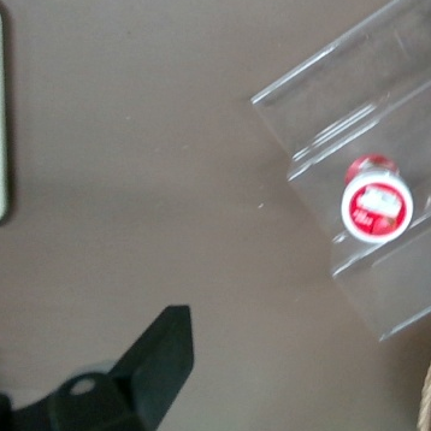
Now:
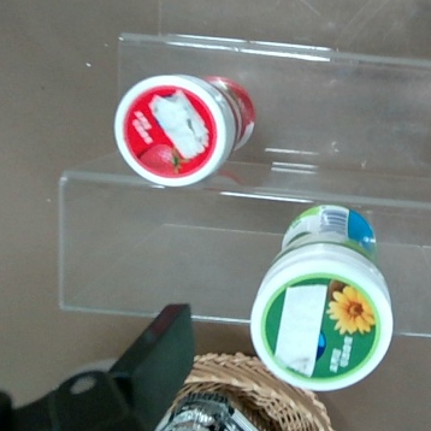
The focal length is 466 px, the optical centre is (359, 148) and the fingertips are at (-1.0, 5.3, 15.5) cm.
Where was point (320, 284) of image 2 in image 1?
out of view
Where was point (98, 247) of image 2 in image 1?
[375, 296]
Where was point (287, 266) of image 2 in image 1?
out of view
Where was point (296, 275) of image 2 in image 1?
out of view
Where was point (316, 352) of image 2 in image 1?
out of view
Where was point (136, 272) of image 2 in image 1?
[402, 295]
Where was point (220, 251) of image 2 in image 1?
out of view
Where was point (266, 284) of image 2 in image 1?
out of view
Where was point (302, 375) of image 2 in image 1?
out of view
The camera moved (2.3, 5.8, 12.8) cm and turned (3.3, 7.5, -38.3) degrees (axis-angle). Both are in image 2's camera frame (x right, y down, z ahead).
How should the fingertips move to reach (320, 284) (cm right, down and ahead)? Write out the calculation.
Same point in image 1: out of view, so can't triangulate
Depth by eye ≈ 17.5 cm
Right of the camera = (x - centre x) · depth / focal length = (320 - 359) · 17.5 / 466 = -1.5 cm
Down from the camera = (y - centre y) · depth / focal length = (284 - 148) · 17.5 / 466 = 5.1 cm
Offset = (right, down, depth) - fingertips = (-1.5, 5.1, 17.5) - (-1.0, 5.3, 15.5) = (-0.5, -0.2, 2.0) cm
Between the fingers? no
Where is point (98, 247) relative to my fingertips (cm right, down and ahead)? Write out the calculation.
Same point in image 1: (375, 296)
Lens distortion: small
Corrected for the turn = (375, 296) rotated by (-3.3, -7.5, 38.3) degrees = (210, 284)
Parallax in x = 210 - 98 = 112 px
Pixels from centre = 210 - 359 = -149 px
Depth = (focal length · move right - pixels from centre · move ahead) / parallax = (466 · 2.3 - (-149) · 12.8) / 112 = (1071.8 - (-1907.2)) / 112 = 2979 / 112 = 26.6 cm
Right of the camera ≈ -15.1 cm
Down from the camera ≈ 5.7 cm
Offset = (right, down, depth) - fingertips = (-15.1, 5.7, 26.6) - (-1.0, 5.3, 15.5) = (-14.1, 0.4, 11.1) cm
Between the fingers? no
